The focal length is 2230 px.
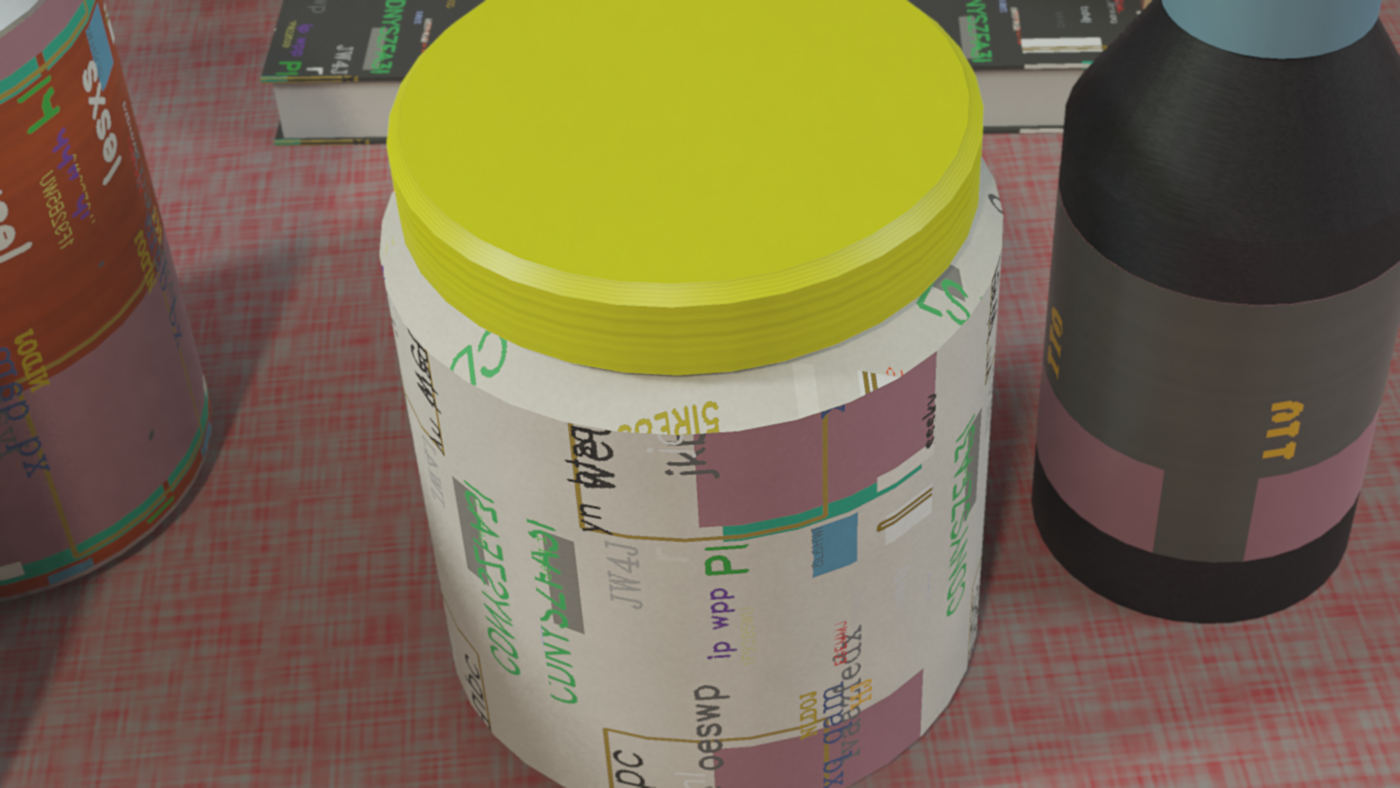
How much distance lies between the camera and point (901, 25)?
0.997 ft

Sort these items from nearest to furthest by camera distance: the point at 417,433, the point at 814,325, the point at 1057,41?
the point at 814,325
the point at 417,433
the point at 1057,41

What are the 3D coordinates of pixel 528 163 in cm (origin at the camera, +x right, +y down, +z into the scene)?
(-2.2, -2.9, 28.5)

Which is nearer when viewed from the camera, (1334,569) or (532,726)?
(532,726)

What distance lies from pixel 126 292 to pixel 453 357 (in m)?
0.091

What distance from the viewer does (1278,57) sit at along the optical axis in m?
0.300

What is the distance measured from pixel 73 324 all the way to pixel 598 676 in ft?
0.337

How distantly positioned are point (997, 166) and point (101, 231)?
0.616ft

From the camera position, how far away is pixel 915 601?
1.038 feet

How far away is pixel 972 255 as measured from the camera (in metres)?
0.294

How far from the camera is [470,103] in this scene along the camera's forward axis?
29.5 cm

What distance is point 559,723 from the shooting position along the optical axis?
32.5 centimetres

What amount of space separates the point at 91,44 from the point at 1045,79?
7.88 inches

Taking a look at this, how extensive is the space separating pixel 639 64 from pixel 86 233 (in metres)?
0.097

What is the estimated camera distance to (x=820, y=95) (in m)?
0.293

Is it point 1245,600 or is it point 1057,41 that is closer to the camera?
point 1245,600

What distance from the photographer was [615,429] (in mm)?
277

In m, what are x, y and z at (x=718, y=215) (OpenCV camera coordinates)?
(0.002, -0.022, 0.276)

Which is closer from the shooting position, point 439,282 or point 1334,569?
point 439,282

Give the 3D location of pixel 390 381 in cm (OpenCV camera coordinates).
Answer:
(-5.7, -0.2, 41.2)

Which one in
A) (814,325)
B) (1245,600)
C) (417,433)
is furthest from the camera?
(1245,600)

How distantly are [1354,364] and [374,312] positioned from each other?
0.187 meters

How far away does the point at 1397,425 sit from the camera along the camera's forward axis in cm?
39.3
